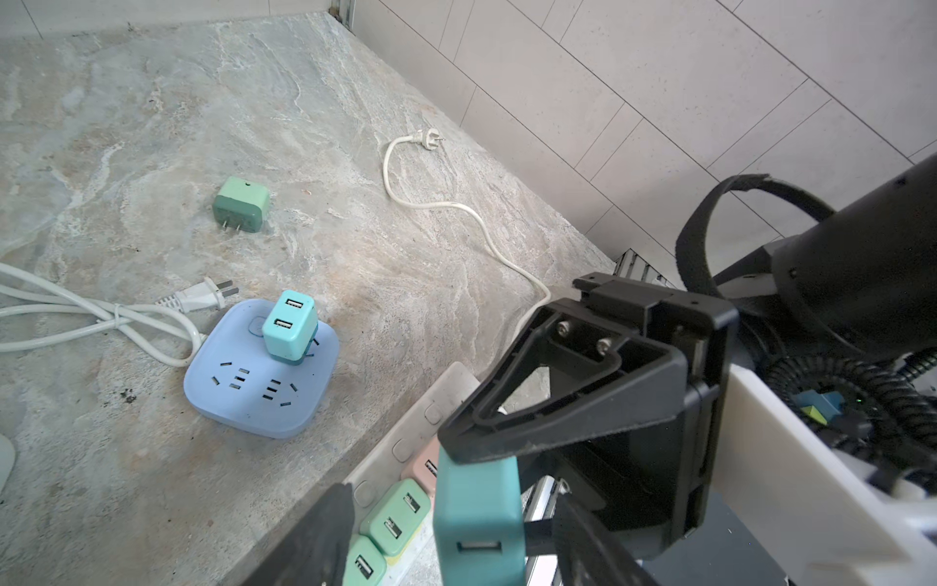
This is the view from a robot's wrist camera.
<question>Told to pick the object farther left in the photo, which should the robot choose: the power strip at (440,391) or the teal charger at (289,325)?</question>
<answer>the teal charger</answer>
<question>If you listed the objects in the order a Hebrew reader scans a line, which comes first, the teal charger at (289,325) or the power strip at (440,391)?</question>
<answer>the power strip</answer>
